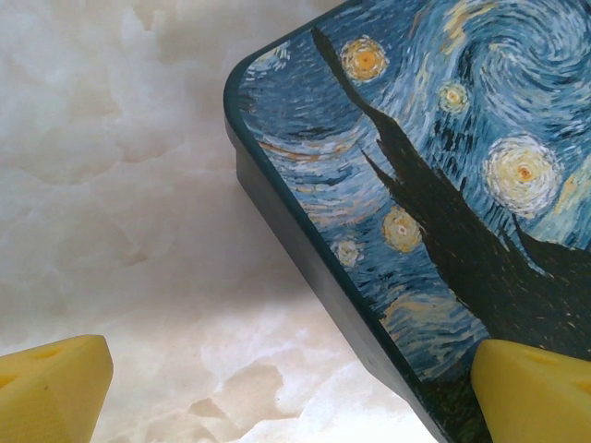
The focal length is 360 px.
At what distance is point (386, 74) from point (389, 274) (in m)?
0.05

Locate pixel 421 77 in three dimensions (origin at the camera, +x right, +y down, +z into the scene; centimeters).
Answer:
(3.7, -4.1, 10.0)

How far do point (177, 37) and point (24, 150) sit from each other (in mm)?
85

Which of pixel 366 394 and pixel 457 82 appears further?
pixel 366 394

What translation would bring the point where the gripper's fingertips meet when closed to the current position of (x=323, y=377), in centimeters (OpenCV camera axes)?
(1.4, 3.3, 6.7)

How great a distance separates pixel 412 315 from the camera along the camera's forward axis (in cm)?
9.2

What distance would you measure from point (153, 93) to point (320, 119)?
0.342 ft

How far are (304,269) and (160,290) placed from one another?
0.06 m

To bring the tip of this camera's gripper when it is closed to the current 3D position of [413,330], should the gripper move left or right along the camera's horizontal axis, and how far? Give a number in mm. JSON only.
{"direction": "right", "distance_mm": 30}

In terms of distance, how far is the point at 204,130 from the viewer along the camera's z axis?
0.545 ft

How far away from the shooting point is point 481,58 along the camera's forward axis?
10.3cm

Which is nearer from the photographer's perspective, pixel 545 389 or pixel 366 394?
pixel 545 389

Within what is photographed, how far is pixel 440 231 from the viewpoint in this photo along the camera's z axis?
0.10m

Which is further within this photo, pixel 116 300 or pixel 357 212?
pixel 116 300

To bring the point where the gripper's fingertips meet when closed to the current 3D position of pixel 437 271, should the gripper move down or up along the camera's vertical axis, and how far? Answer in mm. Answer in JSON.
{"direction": "up", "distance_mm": 22}

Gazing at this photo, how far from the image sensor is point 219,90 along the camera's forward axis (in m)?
0.17

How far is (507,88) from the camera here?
10.3 cm

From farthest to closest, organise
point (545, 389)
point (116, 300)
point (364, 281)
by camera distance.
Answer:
1. point (116, 300)
2. point (364, 281)
3. point (545, 389)

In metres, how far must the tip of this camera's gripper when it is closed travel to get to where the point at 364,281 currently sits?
0.03

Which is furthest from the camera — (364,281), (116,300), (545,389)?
(116,300)

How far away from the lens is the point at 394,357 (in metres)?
0.09

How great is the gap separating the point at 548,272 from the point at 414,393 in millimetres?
50

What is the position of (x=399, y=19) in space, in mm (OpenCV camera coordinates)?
(31, -58, 101)

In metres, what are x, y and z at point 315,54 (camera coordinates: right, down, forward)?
(0.007, -0.045, 0.097)

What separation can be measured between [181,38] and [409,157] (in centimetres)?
13.0

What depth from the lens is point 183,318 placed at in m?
0.16

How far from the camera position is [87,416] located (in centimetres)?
8.5
